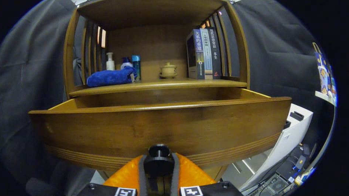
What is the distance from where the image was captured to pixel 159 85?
12.12 inches

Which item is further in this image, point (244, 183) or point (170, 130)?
point (244, 183)

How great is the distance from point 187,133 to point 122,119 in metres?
0.086

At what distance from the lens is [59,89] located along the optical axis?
0.615 metres

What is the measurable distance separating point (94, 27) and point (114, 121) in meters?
0.560

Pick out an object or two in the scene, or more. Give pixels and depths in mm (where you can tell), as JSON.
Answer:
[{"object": "white appliance", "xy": [292, 130]}, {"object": "wooden drawer", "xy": [160, 129], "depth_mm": 147}, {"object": "lidded ceramic cup", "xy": [168, 70], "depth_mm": 572}, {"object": "countertop", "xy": [178, 84], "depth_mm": 328}, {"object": "folded blue cloth", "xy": [111, 77], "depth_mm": 386}]

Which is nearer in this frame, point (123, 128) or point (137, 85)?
point (123, 128)

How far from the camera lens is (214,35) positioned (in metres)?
0.446

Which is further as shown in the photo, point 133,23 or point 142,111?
point 133,23

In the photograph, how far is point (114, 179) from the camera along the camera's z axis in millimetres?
72

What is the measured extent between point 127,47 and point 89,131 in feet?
2.069

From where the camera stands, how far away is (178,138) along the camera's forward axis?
154 mm

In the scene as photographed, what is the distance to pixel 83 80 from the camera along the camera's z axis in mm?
366

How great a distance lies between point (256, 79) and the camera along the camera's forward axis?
1.139m

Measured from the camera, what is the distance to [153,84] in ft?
1.064

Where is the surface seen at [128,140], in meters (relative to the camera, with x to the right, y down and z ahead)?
(-0.061, 0.065, 0.145)

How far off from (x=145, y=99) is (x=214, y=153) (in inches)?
13.12

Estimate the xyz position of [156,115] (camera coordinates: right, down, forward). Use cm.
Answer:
(-2.2, 2.4, 14.2)
